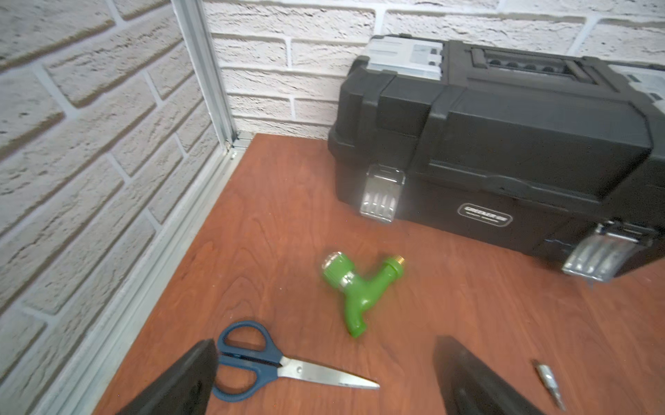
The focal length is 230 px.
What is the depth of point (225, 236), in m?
0.337
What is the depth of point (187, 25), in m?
0.378
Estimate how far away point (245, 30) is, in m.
0.401
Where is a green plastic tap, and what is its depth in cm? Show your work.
Pixel: (363, 291)
Edges: (324, 261), (379, 298)
Span in the image = √((379 − 324)² + (298 − 261)²) = 66 px
Physical span ≈ 7.3 cm
Depth = focal length × physical span / span in the image = 230 × 7.3 / 66 = 25.4 cm
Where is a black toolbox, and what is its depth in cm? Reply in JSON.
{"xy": [506, 147], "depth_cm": 23.6}
